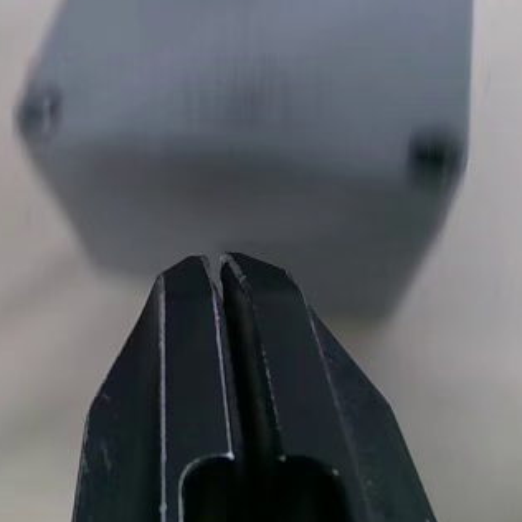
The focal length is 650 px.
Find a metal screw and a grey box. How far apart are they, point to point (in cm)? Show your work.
Metal screw: pixel (43, 104), depth ≈ 10.8 cm
Grey box: pixel (248, 85), depth ≈ 10.3 cm
Gap in the image plane ≈ 3.4 cm
Depth gap = 10.8 - 10.3 = 0.5 cm
Straight-line distance = √(gap in the image plane² + depth gap²) = √(3.4² + 0.5²) = 3.4 cm
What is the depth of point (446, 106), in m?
0.10
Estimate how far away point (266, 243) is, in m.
0.12
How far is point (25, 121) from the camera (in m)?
0.11
